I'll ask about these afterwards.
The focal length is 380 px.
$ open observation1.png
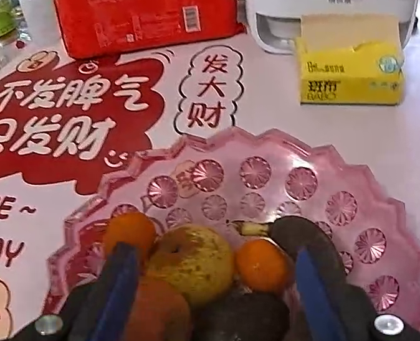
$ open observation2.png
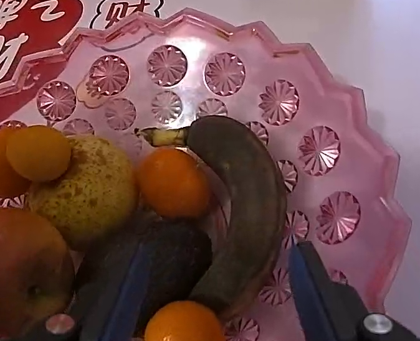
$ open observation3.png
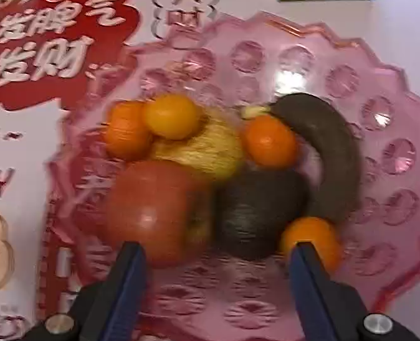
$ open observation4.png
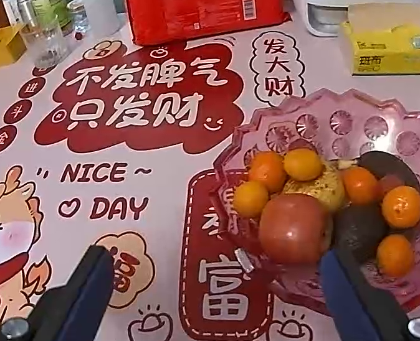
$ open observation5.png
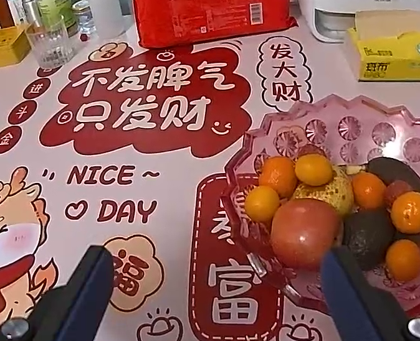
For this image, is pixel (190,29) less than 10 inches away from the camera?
No
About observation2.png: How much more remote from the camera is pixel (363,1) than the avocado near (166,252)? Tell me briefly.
Pixel (363,1) sits 6.3 inches further back.
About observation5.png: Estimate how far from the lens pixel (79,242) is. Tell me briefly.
The camera is 16.2 inches from pixel (79,242).
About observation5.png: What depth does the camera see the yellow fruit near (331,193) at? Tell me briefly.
It's about 13.8 inches away.
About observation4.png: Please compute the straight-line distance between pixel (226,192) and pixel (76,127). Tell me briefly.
About 11.8 inches, straight-line.
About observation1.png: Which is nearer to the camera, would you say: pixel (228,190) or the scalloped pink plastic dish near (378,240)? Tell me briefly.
The scalloped pink plastic dish near (378,240), it seems.
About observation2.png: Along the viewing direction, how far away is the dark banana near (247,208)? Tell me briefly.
Around 7.9 inches.
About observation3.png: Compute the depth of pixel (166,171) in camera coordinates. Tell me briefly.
It's roughly 8.6 inches from the lens.
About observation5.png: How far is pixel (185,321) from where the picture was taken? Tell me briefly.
About 13.5 inches.
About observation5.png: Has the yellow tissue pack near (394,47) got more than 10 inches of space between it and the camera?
Yes
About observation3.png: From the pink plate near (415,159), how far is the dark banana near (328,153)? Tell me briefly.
Straight line: 2.5 inches.
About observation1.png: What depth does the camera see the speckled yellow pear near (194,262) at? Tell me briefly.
Somewhere near 10.4 inches.
